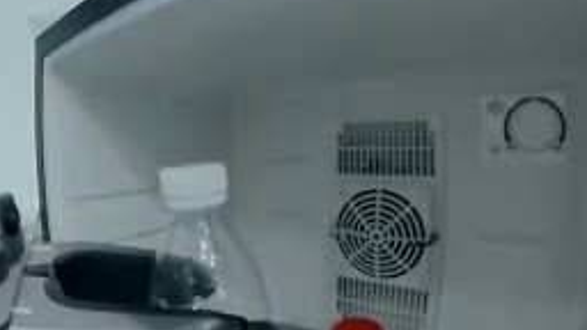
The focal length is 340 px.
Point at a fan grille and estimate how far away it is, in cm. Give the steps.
Location: (381, 237)
Endpoints: (340, 212), (424, 254)
Size in the image = √((424 − 340)² + (254 − 212)²) = 94 px
True size ≈ 8.2 cm
Distance from the camera = focal length × true size ÷ size in the image = 340 × 8.2 ÷ 94 = 29.7 cm
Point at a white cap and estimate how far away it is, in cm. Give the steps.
Location: (189, 186)
Endpoints: (161, 186), (225, 186)
Size in the image = 225 − 161 = 64 px
True size ≈ 3.0 cm
Distance from the camera = focal length × true size ÷ size in the image = 340 × 3.0 ÷ 64 = 15.9 cm
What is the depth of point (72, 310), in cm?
12.5
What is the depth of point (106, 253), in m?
0.18
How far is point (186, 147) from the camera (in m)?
0.35
